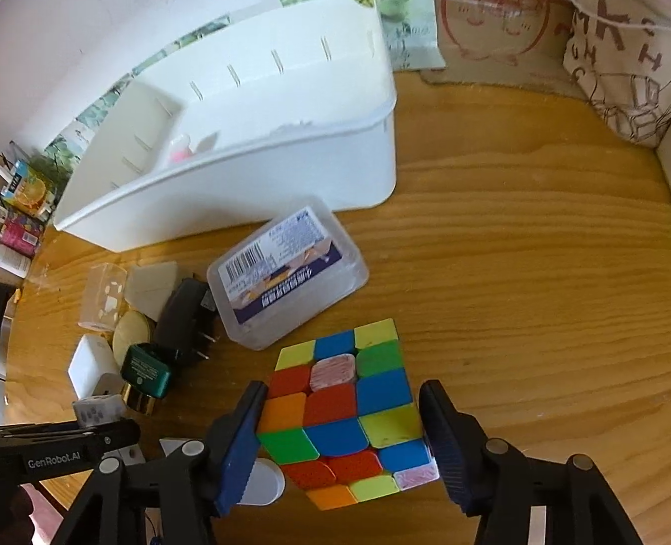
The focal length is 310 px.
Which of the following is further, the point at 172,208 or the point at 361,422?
the point at 172,208

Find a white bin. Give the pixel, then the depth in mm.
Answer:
(241, 152), 142 mm

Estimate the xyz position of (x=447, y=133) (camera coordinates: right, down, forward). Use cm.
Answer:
(8.7, -11.3, 21.8)

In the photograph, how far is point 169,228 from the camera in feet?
0.729

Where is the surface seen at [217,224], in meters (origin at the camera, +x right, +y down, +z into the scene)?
(-0.089, -0.038, 0.220)

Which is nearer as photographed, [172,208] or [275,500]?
[275,500]

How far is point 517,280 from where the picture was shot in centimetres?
16.4

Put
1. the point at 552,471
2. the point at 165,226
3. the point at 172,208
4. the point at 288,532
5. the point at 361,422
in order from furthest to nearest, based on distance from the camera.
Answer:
the point at 165,226
the point at 172,208
the point at 288,532
the point at 361,422
the point at 552,471

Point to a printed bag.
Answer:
(651,53)

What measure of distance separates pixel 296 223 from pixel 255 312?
55 millimetres

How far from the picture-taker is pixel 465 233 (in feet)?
0.601

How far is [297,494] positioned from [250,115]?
333mm

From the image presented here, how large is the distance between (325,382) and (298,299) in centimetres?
6.2

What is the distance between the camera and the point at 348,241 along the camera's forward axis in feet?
0.536

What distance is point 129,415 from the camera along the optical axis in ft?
0.639

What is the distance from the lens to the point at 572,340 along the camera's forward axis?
141mm

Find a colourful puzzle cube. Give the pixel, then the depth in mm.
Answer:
(346,418), 87 mm

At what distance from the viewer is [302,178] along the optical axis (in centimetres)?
16.8

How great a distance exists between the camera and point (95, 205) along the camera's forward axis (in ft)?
0.562
